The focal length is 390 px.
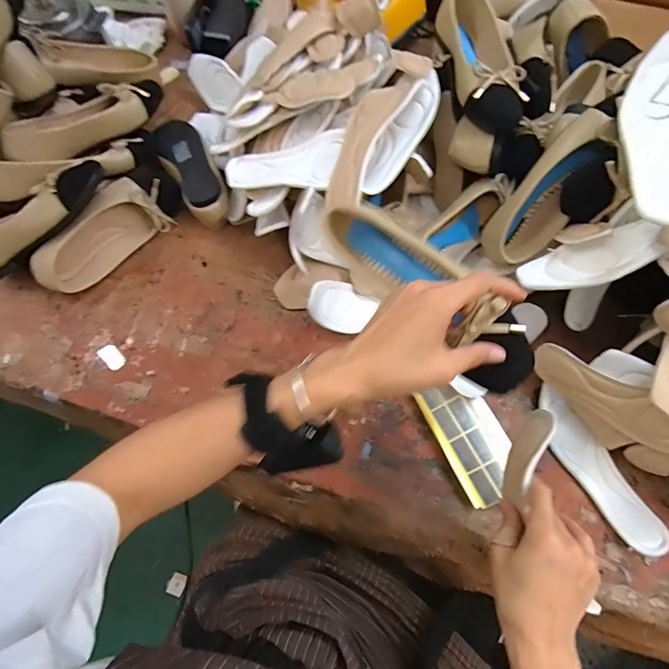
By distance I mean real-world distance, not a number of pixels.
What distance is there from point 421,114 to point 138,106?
15.78 inches

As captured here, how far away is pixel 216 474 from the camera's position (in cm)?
30.8

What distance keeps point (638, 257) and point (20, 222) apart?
730 millimetres

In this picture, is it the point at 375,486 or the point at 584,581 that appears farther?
the point at 375,486

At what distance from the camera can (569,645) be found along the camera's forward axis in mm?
277

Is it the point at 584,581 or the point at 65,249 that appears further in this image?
the point at 65,249

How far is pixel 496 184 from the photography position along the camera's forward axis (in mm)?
517

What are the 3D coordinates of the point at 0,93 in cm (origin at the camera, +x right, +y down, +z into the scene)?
(-38.0, -27.4, 48.5)

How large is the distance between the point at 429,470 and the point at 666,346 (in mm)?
286

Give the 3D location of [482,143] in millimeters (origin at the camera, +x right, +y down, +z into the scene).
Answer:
(191, -243, 503)

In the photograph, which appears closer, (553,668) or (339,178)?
(553,668)

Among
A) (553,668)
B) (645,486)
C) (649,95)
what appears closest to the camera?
(553,668)

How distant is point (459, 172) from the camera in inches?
22.32

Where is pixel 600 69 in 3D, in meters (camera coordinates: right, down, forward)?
(0.377, -0.372, 0.551)

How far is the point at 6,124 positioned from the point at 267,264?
35.5 centimetres

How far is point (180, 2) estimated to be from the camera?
2.376 ft

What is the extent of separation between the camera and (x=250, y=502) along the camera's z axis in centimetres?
48.4

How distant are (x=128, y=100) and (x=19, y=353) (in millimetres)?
377

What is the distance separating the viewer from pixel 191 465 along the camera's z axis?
0.295 m

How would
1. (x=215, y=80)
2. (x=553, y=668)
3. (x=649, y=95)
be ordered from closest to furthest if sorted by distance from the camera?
(x=553, y=668) < (x=649, y=95) < (x=215, y=80)

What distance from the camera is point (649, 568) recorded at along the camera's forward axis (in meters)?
0.405

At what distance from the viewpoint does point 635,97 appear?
0.398 metres

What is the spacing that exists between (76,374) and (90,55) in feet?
1.739
